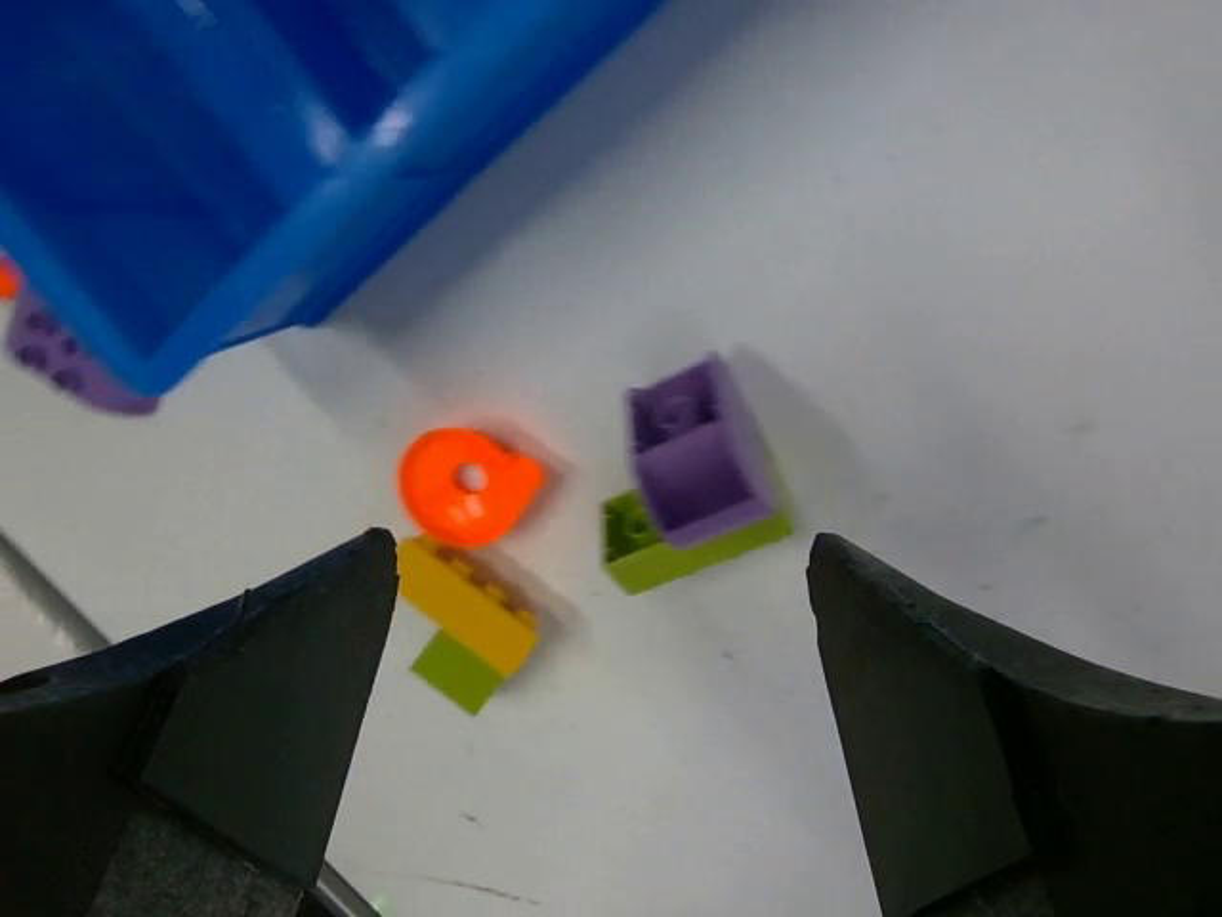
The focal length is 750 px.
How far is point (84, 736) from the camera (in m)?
0.07
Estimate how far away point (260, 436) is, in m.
0.30
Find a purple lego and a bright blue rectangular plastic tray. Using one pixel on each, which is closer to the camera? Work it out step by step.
Purple lego: at (701, 467), depth: about 21.7 cm
Bright blue rectangular plastic tray: at (218, 163), depth: about 26.4 cm
Compare the depths: 21.7 < 26.4
Closer to the camera: purple lego
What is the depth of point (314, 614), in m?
0.11
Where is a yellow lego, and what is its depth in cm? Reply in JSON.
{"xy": [443, 581], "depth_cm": 28.1}
